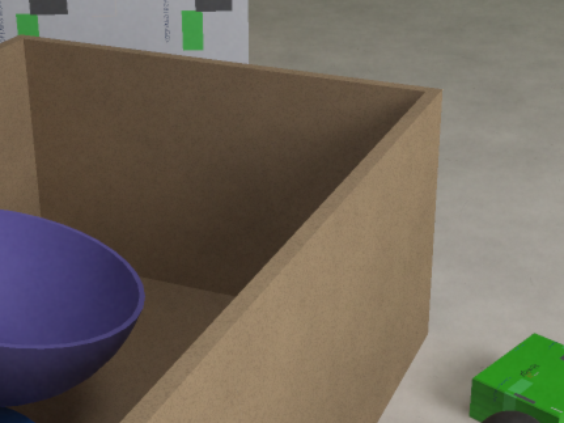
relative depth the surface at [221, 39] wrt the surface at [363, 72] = -382 millimetres
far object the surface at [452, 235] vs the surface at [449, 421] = the surface at [452, 235]
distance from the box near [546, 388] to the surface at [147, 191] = 302 millimetres
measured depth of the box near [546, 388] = 631 millimetres
